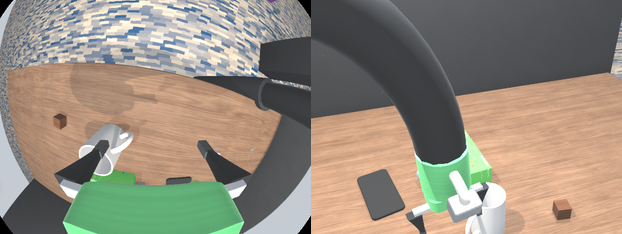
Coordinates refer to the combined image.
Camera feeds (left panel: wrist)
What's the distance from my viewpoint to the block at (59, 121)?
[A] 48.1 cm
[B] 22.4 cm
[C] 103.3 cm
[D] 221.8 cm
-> B
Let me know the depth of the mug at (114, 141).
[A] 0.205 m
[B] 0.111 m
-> A
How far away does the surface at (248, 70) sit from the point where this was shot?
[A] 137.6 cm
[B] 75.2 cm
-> B
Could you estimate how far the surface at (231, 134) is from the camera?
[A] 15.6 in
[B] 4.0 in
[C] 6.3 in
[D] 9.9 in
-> D
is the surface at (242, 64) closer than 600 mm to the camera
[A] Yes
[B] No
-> B
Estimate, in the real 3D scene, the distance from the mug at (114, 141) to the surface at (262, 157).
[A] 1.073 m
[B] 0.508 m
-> B
